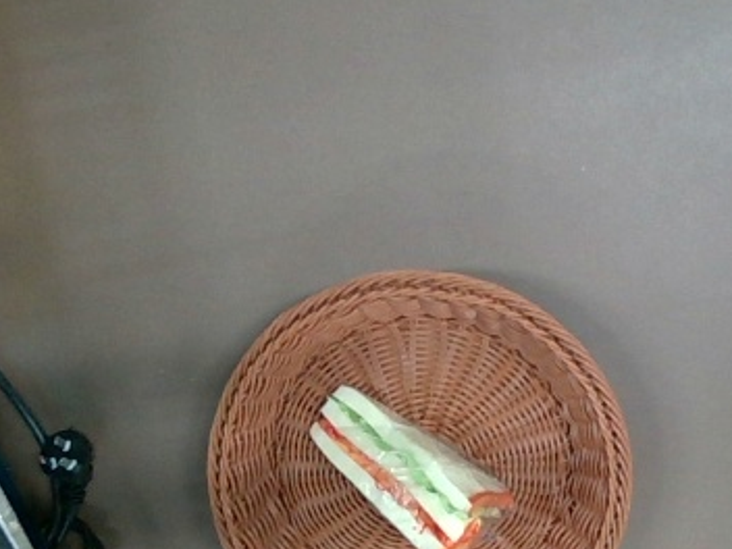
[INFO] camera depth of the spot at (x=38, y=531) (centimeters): 62.3
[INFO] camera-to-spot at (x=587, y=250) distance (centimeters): 56.5
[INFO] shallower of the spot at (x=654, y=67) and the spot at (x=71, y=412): spot at (x=654, y=67)
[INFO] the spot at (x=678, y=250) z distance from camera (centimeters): 55.6
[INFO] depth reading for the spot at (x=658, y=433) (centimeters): 57.1
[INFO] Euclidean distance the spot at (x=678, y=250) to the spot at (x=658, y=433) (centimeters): 13.6
